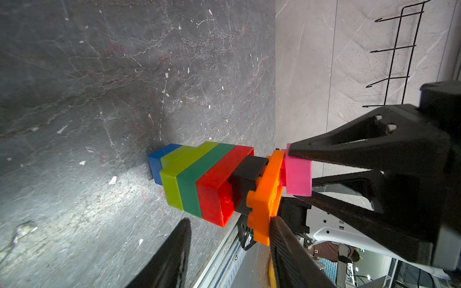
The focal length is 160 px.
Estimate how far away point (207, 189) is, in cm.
10.8
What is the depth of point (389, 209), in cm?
10.6
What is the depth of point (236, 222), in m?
0.368
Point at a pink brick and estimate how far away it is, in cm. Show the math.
Position in the image: (297, 177)
Edges: (285, 170), (311, 169)
Apparent size = √((311 - 285)² + (170 - 169)²) = 26 px
Real size ≈ 1.9 cm
Depth = focal length · real size / apparent size = 160 · 1.9 / 26 = 11.7 cm
